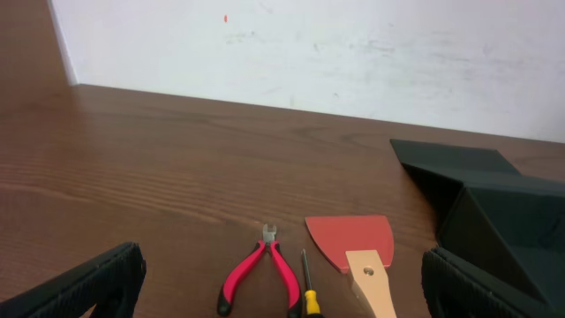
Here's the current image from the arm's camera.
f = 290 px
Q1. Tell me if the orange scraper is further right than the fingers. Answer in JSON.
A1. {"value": true}

